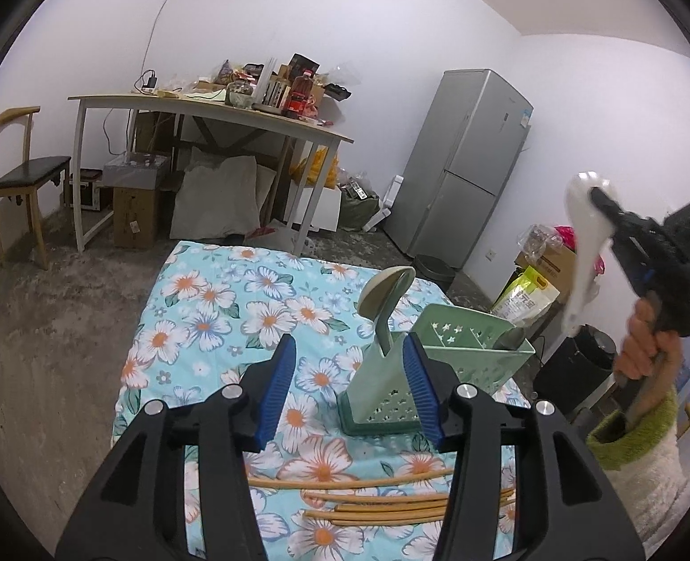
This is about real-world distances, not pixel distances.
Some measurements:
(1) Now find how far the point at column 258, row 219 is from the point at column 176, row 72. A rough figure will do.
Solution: Looks like 153 centimetres.
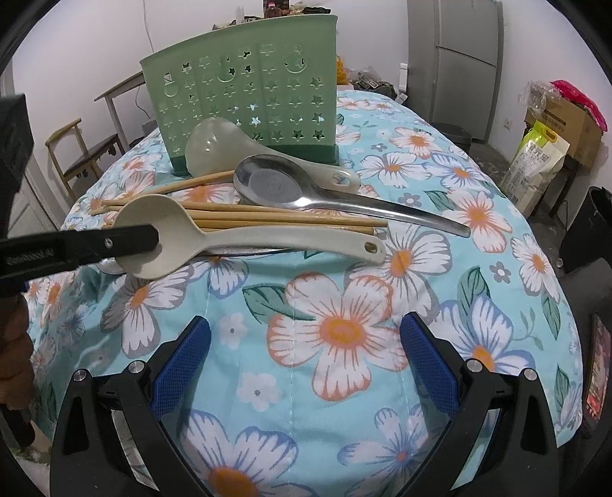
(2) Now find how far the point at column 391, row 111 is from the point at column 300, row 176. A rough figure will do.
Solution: Looks like 25 centimetres.
